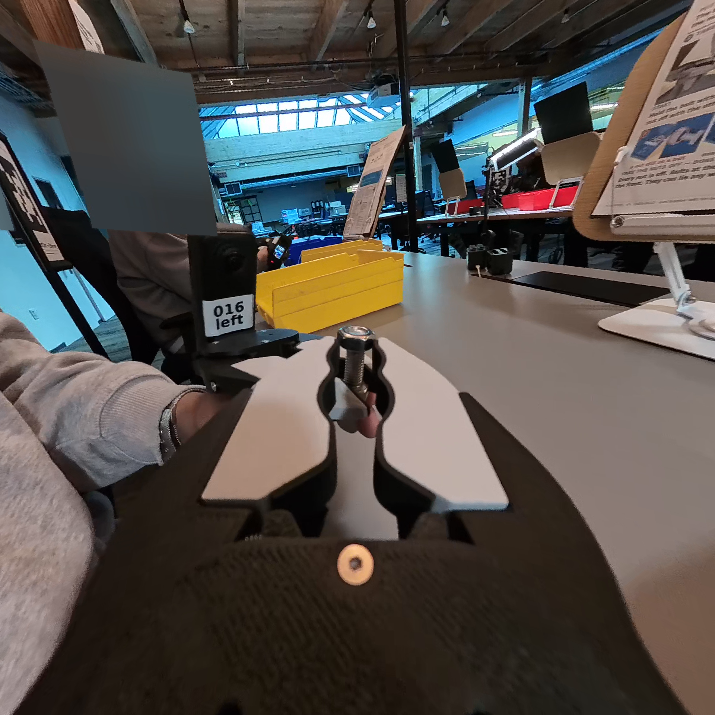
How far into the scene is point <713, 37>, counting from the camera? Approximately 29.8 cm
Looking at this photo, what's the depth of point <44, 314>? Approximately 336.9 cm
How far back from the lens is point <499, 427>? Approximately 8.4 cm
